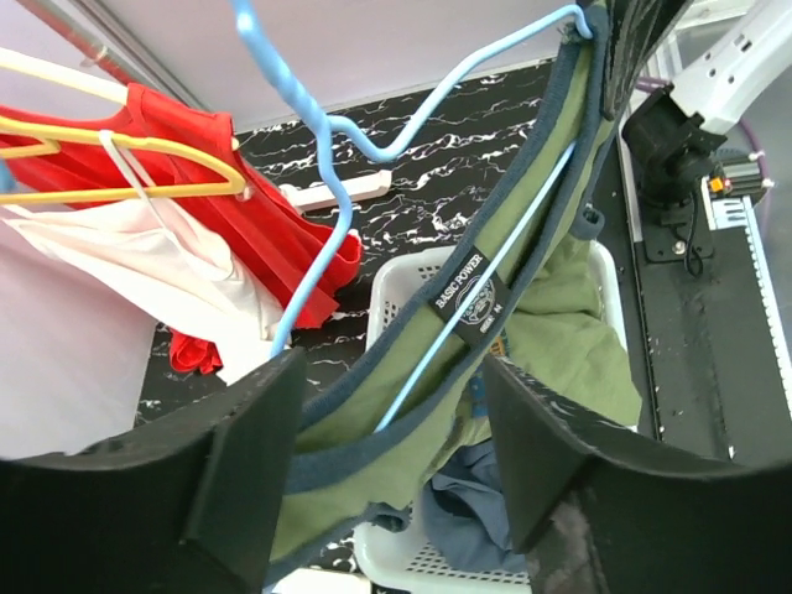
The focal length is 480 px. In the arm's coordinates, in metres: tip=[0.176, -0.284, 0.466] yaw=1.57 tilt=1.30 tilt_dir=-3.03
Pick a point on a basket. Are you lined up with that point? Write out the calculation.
Basket: pixel (397, 559)
Spot straight below the gripper: (532, 472)
Error right in the picture: about -0.131 m
Error up in the picture: about -0.087 m
Picture right, in the arm's axes = (cos(yaw), sin(yaw)) = (cos(1.57), sin(1.57)) = (0.001, 1.000)
Picture up, in the arm's axes = (-sin(yaw), cos(yaw)) = (-1.000, 0.001)
Move = error right * picture right + error up * picture up = -0.131 * (0.001, 1.000) + (-0.087) * (-1.000, 0.001) = (0.087, -0.131) m
Target = tip + move = (0.176, -0.284) + (0.087, -0.131) = (0.263, -0.415) m
Length of the move = sqrt(0.087^2 + (-0.131)^2) = 0.157 m
Lined up (within 0.02 m)? 0.157 >= 0.02, so no
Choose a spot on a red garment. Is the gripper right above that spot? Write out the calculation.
Red garment: pixel (265, 232)
Spot straight below the gripper: (532, 472)
Error right in the picture: about -0.200 m
Error up in the picture: about 0.198 m
Picture right, in the arm's axes = (cos(yaw), sin(yaw)) = (cos(1.57), sin(1.57)) = (0.001, 1.000)
Picture up, in the arm's axes = (-sin(yaw), cos(yaw)) = (-1.000, 0.001)
Move = error right * picture right + error up * picture up = -0.200 * (0.001, 1.000) + 0.198 * (-1.000, 0.001) = (-0.198, -0.200) m
Target = tip + move = (0.176, -0.284) + (-0.198, -0.200) = (-0.022, -0.484) m
Length of the move = sqrt((-0.198)^2 + (-0.200)^2) = 0.281 m
Lined up (within 0.02 m)? 0.281 >= 0.02, so no
